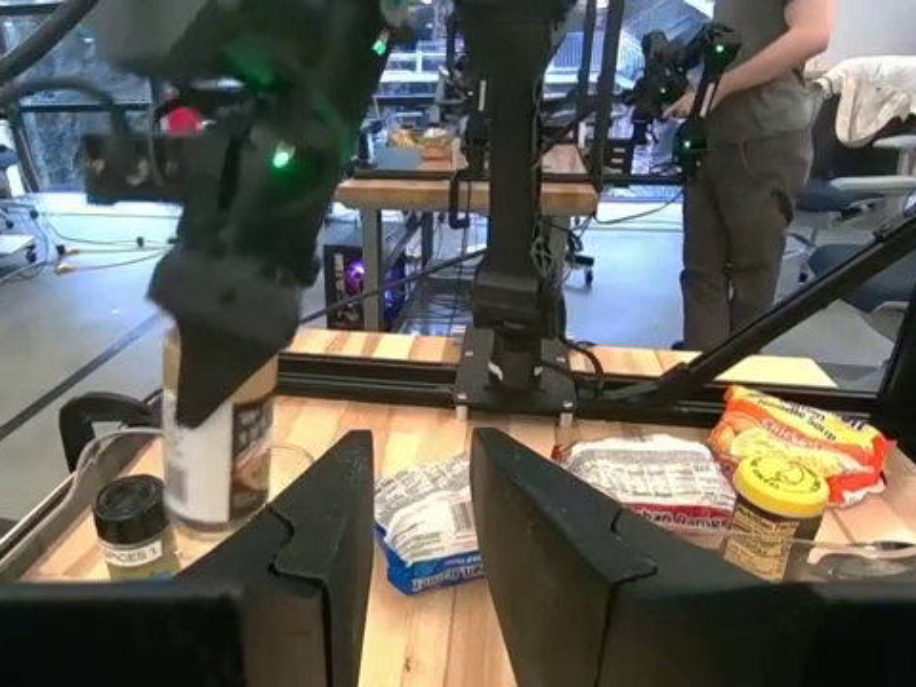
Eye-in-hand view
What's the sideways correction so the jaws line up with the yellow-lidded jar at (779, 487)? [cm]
right: 23.4 centimeters
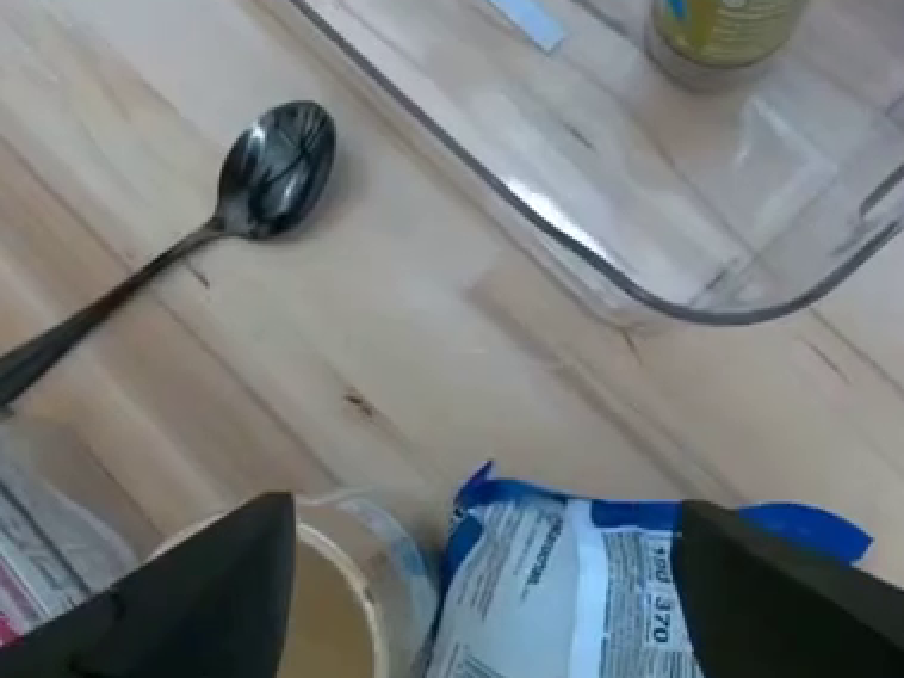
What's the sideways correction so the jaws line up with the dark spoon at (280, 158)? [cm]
left: 5.5 centimeters
